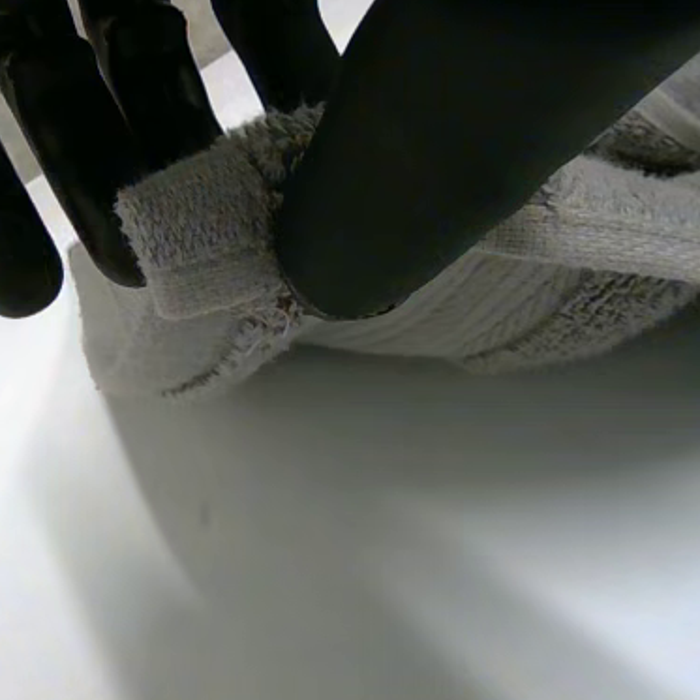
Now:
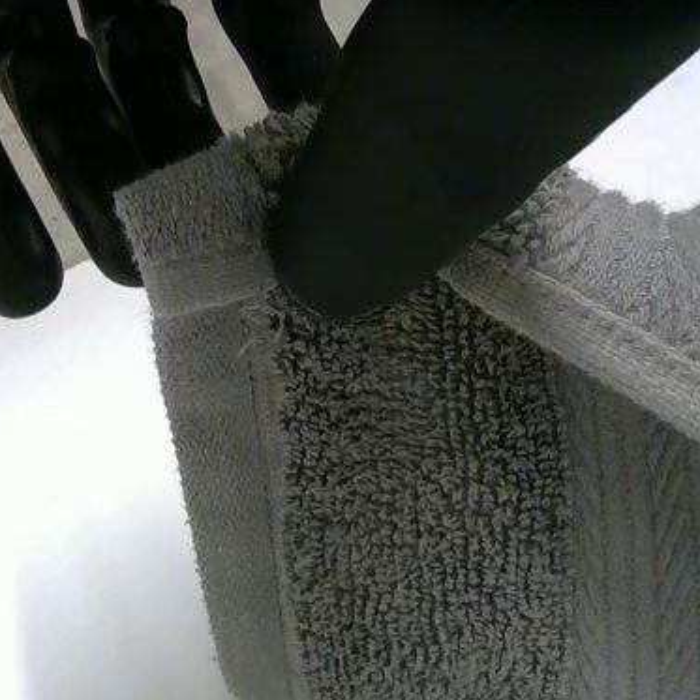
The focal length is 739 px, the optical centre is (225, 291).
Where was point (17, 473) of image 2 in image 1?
out of view
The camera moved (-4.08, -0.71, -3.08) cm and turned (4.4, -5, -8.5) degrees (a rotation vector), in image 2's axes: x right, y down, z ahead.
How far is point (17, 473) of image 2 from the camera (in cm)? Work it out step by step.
Match in image 1: out of view, so can't triangulate
Depth by eye ≈ 38.1 cm
